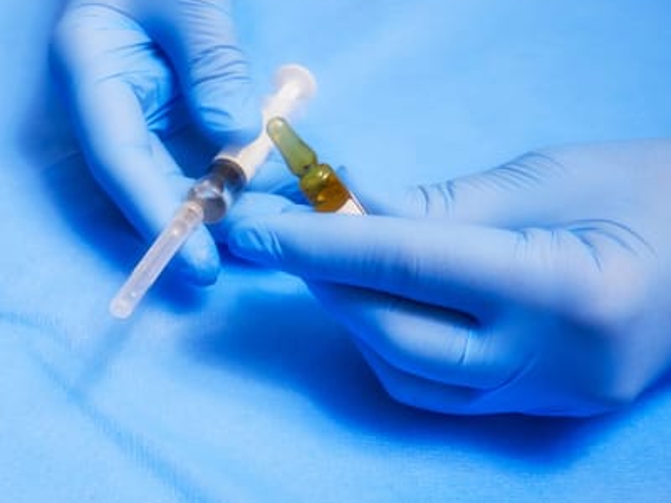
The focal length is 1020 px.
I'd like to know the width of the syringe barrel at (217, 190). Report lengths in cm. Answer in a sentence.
The real width of the syringe barrel at (217, 190) is roughly 1.1 cm.
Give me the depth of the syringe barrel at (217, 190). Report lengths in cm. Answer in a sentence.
The syringe barrel at (217, 190) has a depth from the camera of 27.6 cm.
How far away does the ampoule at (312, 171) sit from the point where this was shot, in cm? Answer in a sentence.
Along the camera's viewing axis, the ampoule at (312, 171) is 27.3 cm out.
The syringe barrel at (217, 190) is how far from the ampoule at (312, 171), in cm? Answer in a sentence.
Between the ampoule at (312, 171) and the syringe barrel at (217, 190), the distance is 2.6 cm.
